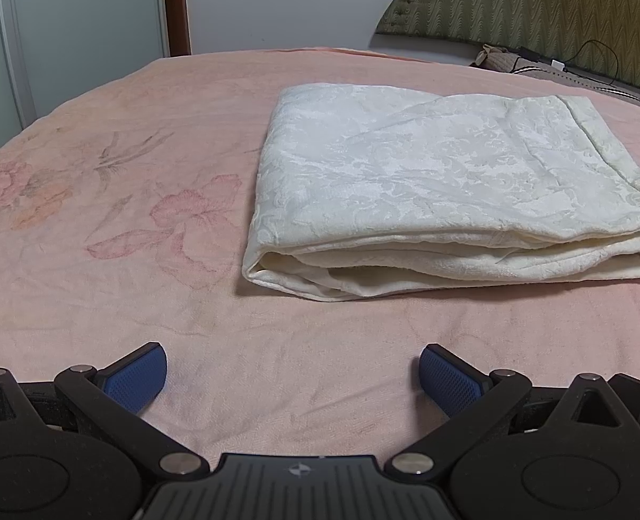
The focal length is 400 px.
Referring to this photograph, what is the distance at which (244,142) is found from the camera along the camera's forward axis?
291 millimetres

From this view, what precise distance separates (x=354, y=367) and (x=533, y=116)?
26.6cm

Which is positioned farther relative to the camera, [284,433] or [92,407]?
[284,433]

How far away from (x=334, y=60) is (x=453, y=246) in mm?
496

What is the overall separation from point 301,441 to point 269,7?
147.4cm

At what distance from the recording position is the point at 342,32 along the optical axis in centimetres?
125.1

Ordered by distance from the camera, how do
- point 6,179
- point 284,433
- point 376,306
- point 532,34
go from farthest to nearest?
point 532,34, point 6,179, point 376,306, point 284,433

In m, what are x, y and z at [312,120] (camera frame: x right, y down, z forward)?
(-0.004, -0.092, 0.251)

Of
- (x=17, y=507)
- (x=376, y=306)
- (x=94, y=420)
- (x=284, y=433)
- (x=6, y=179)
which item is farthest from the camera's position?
(x=6, y=179)

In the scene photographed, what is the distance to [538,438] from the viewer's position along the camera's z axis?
0.209 ft

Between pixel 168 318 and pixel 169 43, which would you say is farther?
pixel 169 43

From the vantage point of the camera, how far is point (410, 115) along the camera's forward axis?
0.276 metres

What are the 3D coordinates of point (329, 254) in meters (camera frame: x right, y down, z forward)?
(0.004, -0.002, 0.156)

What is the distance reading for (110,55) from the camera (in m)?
0.927

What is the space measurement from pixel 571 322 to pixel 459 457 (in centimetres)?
13.6

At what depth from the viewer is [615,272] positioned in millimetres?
175

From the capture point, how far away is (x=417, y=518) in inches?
1.96

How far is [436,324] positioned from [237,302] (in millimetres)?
85

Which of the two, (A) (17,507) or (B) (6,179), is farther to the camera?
(B) (6,179)

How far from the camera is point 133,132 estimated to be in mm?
308

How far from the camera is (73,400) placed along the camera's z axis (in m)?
0.072

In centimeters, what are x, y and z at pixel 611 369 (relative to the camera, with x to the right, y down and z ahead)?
(13.4, 4.9, 14.0)

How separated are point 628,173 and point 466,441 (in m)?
0.255
